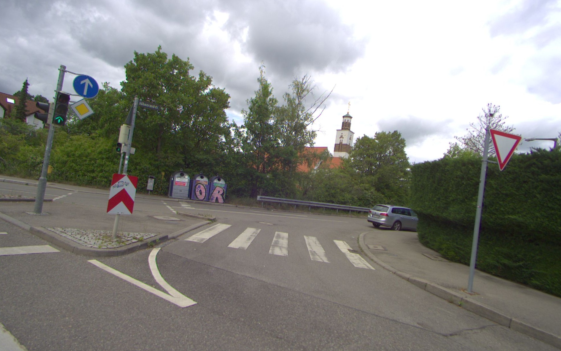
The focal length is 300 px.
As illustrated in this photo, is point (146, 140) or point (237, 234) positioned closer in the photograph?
point (237, 234)

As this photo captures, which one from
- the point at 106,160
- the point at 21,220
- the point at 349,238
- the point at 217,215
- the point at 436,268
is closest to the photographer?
the point at 21,220

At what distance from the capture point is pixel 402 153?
2841cm

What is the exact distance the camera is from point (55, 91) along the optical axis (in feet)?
25.4

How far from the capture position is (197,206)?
54.9ft

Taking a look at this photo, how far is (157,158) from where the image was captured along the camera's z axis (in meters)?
19.2

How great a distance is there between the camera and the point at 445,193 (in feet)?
30.0

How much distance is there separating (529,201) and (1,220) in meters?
11.7

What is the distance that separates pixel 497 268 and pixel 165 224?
900 cm

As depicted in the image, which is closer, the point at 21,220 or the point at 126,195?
the point at 126,195

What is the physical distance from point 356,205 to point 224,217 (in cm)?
1455

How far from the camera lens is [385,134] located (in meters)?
28.8

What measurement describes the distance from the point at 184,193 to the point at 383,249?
12928 mm

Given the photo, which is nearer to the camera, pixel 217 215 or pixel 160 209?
pixel 160 209

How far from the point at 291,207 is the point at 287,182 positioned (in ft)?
6.14

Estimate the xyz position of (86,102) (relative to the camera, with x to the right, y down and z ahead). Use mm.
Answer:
(-5194, -1863, 8013)

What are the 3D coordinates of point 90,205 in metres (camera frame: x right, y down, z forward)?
(-7.05, 1.07, 10.99)

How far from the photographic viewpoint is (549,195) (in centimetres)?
623

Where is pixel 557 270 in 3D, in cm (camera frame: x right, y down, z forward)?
(583, 193, 624)

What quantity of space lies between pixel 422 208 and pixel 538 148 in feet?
15.4

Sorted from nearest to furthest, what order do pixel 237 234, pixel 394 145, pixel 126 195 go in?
pixel 126 195
pixel 237 234
pixel 394 145

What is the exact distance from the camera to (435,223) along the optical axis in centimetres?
1047

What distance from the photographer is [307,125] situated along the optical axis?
21.0 m
